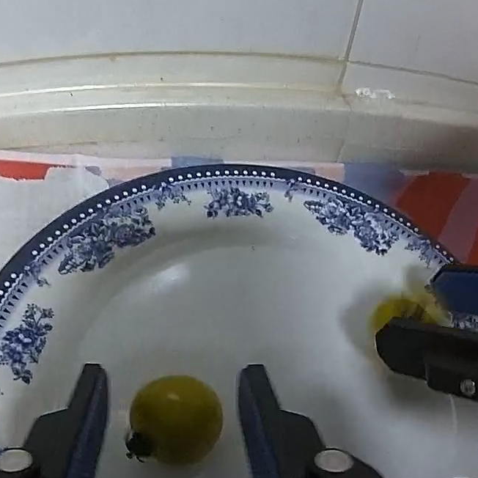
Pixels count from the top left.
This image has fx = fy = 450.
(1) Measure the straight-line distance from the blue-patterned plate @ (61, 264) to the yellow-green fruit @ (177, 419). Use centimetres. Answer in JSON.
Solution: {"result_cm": 8.2}
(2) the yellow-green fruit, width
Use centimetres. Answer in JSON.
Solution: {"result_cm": 2.7}
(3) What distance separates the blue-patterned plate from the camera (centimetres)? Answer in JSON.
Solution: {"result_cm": 17.2}
